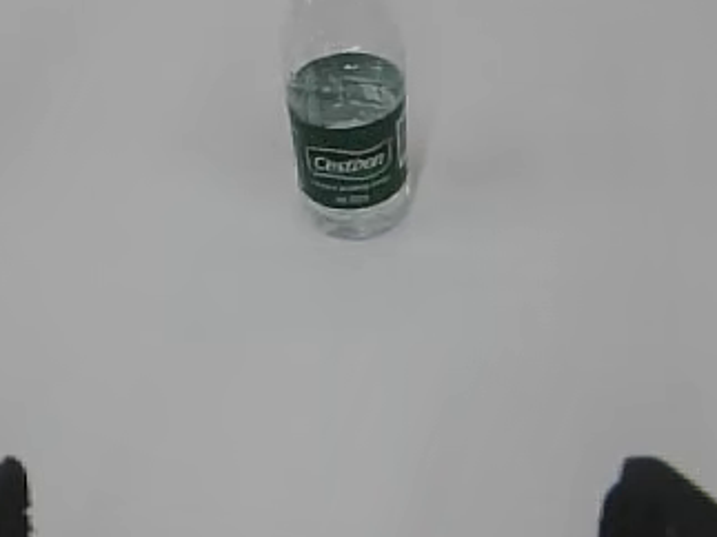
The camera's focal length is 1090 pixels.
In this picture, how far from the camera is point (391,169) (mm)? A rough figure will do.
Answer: Around 544 mm.
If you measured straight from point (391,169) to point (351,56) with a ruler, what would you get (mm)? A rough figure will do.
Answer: Around 68 mm.
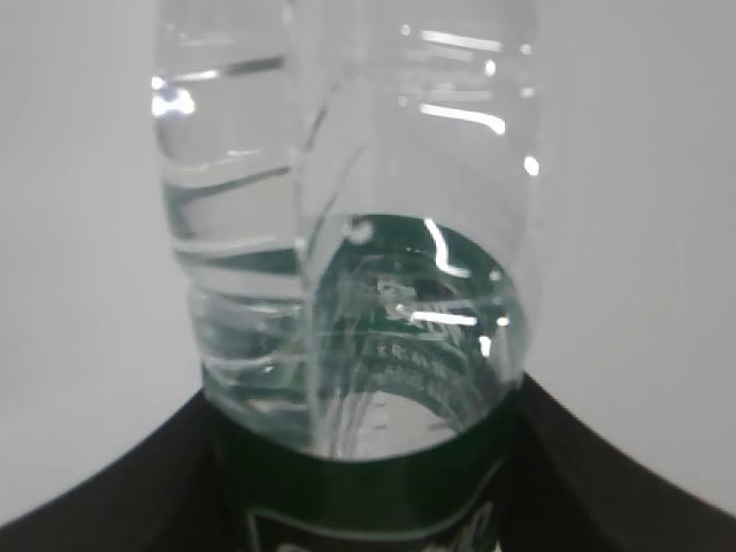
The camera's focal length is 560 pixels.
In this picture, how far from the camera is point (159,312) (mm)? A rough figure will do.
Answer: Around 438 mm.
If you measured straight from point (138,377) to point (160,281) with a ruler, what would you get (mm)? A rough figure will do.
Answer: Around 75 mm.
